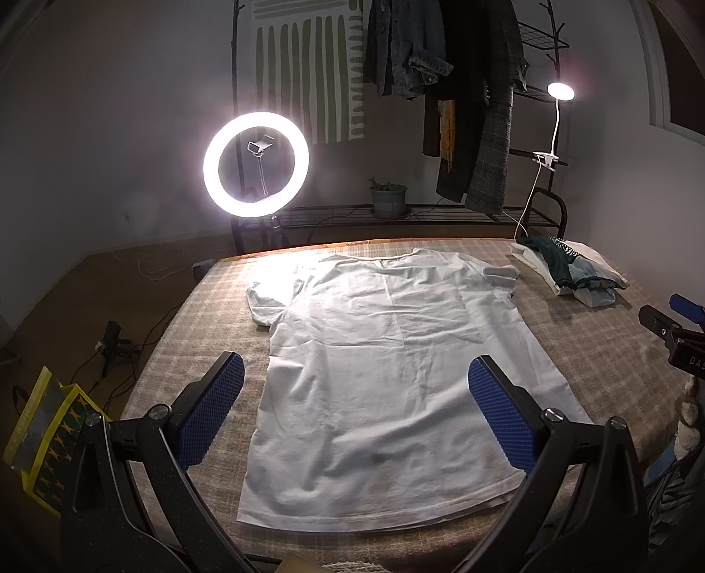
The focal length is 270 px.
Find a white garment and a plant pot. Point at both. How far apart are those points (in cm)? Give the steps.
White garment: at (373, 432), depth ≈ 25.6 cm
Plant pot: at (387, 203), depth ≈ 101.3 cm
Difference in the image plane ≈ 46.7 cm
Depth difference = 101.3 - 25.6 = 75.7 cm
Total distance = sqrt(difference in the image plane^2 + depth difference^2) = sqrt(46.7^2 + 75.7^2) = 88.9 cm
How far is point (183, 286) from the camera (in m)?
1.08
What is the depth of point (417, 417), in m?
0.27
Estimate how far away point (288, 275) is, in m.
0.56
